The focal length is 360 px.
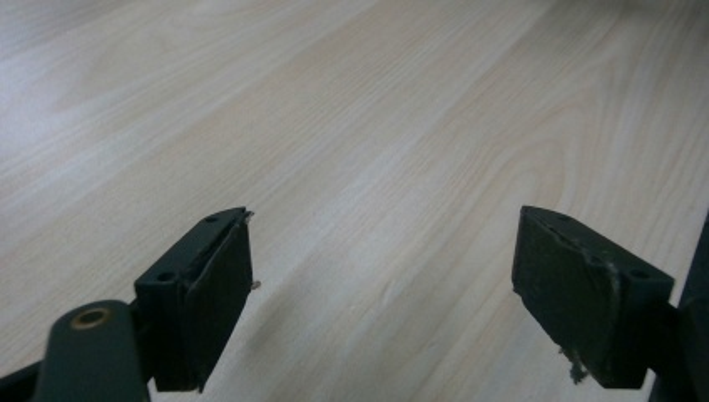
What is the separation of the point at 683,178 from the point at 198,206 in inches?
7.97

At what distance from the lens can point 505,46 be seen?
20.0 cm

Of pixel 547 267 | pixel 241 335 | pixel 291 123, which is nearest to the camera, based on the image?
pixel 547 267

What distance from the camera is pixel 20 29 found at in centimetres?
18.7

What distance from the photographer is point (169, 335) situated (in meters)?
0.063

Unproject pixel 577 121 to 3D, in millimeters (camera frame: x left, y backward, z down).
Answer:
(-106, -171, -38)

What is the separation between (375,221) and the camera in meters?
0.137

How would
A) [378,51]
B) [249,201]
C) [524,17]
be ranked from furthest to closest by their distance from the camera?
1. [524,17]
2. [378,51]
3. [249,201]

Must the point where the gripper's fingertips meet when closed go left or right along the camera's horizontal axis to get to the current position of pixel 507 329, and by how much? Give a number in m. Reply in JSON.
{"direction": "right", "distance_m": 0.040}

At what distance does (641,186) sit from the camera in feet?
0.499

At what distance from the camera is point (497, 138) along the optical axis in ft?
0.534

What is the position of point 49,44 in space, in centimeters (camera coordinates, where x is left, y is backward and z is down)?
(15.5, -18.2, -7.9)

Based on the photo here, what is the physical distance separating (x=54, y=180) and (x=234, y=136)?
0.229ft

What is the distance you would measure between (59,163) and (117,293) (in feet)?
0.219

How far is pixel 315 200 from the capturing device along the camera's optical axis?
5.53 inches

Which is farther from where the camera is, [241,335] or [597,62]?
[597,62]

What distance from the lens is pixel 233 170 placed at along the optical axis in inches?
5.76

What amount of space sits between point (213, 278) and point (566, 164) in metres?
0.149

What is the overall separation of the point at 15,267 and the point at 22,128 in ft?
0.221

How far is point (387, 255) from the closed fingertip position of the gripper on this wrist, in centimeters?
2.0

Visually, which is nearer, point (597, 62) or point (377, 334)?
point (377, 334)

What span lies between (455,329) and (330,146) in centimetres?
8.6

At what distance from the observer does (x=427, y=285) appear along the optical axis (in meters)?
0.124

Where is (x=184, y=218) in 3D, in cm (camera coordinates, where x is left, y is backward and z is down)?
(6.3, -13.4, 0.6)

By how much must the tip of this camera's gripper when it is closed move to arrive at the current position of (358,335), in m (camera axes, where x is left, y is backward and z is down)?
(0.008, -0.001, 0.035)

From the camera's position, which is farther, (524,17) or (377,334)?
(524,17)

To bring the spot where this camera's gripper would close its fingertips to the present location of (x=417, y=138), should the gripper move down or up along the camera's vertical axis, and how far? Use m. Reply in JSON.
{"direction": "up", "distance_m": 0.035}
